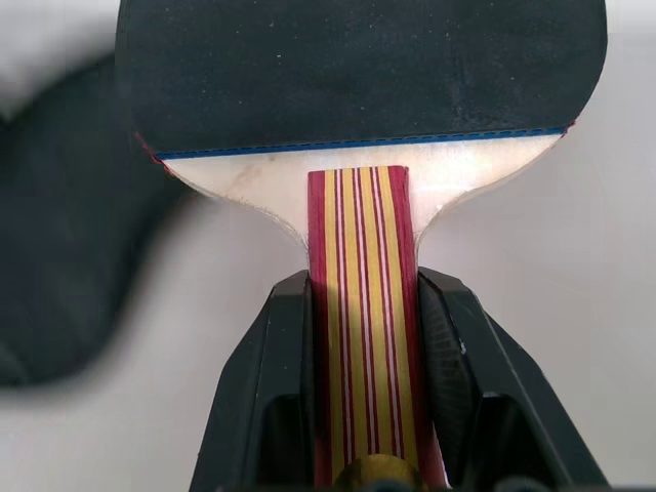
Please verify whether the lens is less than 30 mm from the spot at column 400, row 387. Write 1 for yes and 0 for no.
0

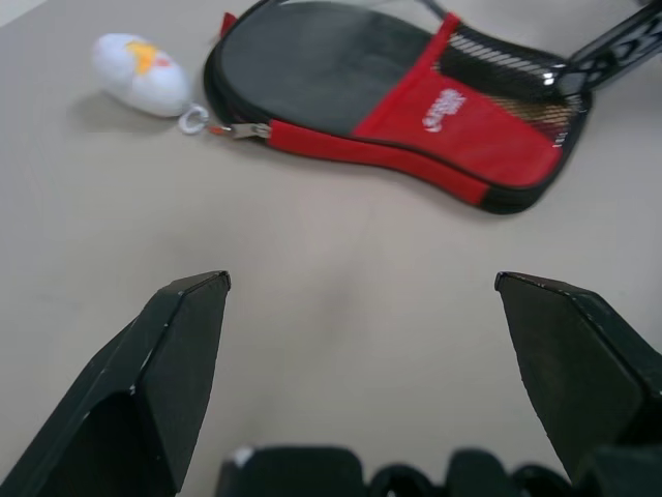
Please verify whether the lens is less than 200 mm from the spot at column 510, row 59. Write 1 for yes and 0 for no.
0

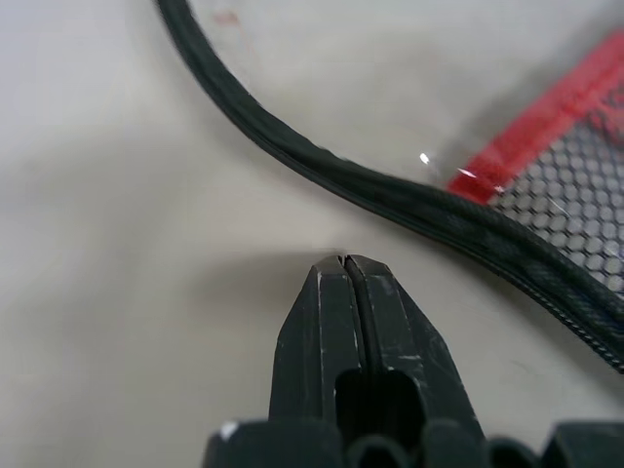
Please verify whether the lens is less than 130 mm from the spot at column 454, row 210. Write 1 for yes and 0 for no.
1

